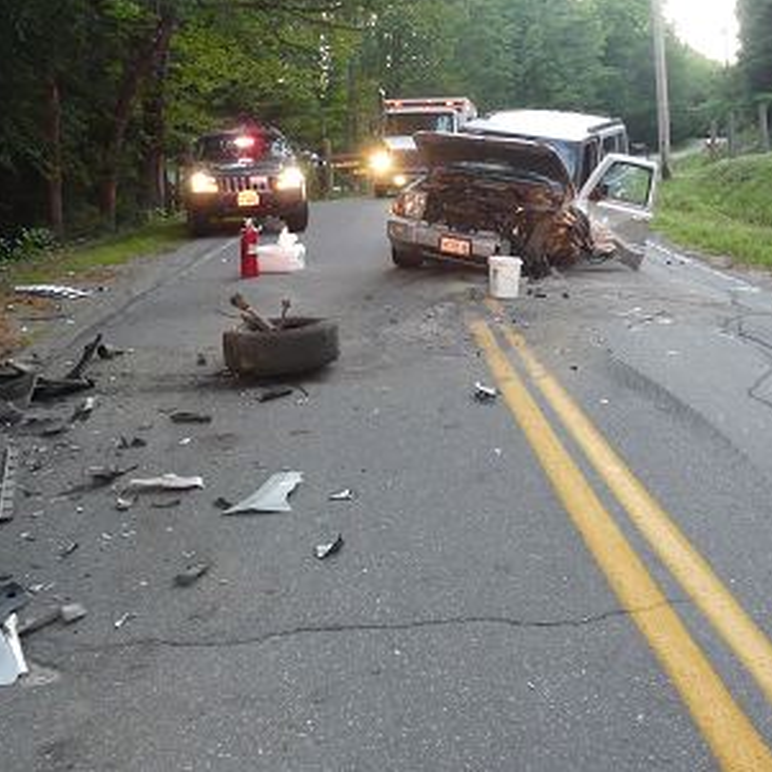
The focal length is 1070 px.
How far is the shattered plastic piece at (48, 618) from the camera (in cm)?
382.3
